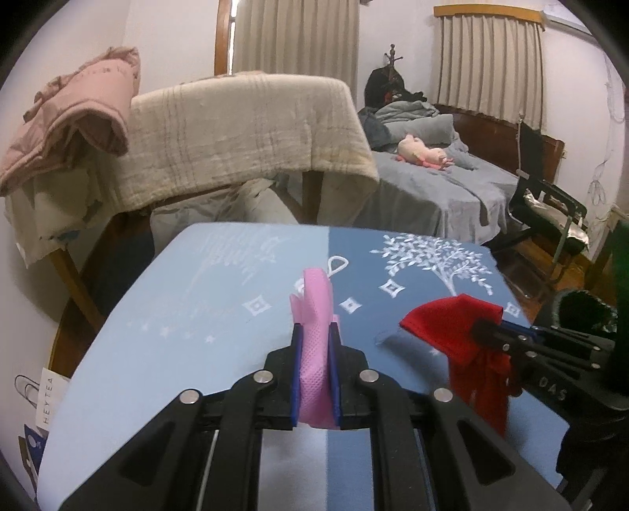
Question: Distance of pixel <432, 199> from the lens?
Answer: around 29.8 in

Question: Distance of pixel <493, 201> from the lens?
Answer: around 36.7 in

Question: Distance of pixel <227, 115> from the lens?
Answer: around 17.5 in

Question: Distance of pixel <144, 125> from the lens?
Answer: around 14.3 in

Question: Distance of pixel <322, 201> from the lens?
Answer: around 27.9 in

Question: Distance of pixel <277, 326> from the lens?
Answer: around 9.5 in

